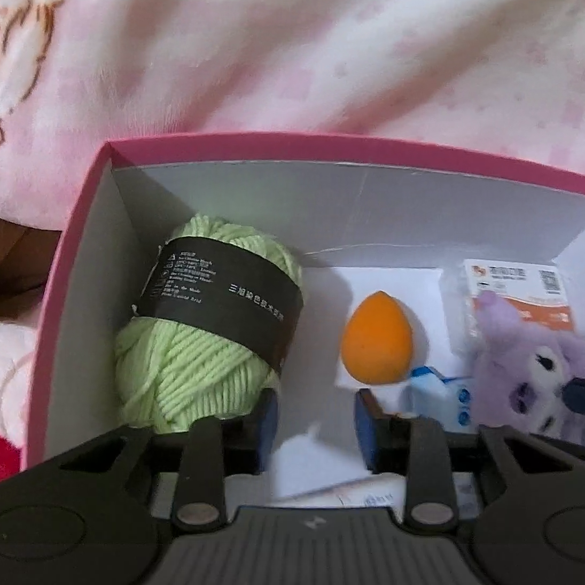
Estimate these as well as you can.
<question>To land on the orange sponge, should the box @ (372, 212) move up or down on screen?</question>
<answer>Down</answer>
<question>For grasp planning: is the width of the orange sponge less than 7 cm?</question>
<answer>Yes</answer>
